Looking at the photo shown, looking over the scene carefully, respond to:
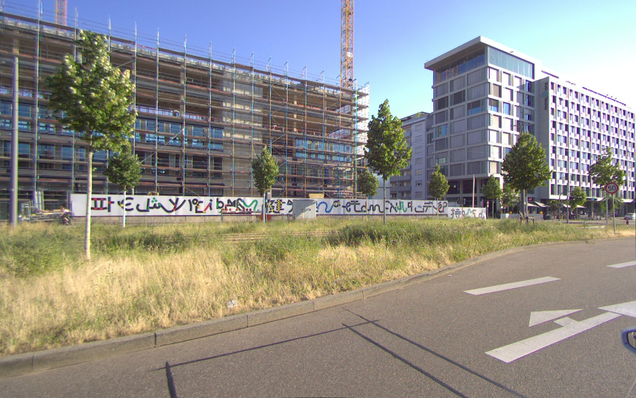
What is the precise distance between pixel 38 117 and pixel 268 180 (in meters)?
27.2

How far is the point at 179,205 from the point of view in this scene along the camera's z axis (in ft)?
117

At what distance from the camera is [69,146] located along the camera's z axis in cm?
3634

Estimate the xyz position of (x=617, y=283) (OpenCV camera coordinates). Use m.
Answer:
(5.80, 1.53, 6.37)

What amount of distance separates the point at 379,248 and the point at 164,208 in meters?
31.6

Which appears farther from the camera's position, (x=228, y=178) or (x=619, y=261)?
(x=228, y=178)

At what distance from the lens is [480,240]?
10510 millimetres

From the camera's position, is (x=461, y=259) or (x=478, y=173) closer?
(x=461, y=259)

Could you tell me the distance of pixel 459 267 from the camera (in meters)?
7.61

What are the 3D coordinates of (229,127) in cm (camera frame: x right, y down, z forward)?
(-1266, -989, 4532)

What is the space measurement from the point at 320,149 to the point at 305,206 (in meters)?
22.1

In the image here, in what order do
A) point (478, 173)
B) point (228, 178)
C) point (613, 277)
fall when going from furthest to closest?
point (478, 173), point (228, 178), point (613, 277)

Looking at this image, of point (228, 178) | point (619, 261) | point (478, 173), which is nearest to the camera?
point (619, 261)

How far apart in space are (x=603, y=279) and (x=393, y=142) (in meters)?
7.81

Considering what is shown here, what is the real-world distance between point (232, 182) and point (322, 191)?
1261 cm

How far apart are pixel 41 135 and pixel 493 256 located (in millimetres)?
44418

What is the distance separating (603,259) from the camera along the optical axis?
362 inches

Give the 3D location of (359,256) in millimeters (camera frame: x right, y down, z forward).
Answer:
(976, 1314, 8047)

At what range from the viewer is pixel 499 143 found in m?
68.8

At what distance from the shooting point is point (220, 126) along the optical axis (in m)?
44.6

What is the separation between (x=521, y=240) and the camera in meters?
12.7

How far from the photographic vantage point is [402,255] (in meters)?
7.81

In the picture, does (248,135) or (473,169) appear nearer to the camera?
(248,135)
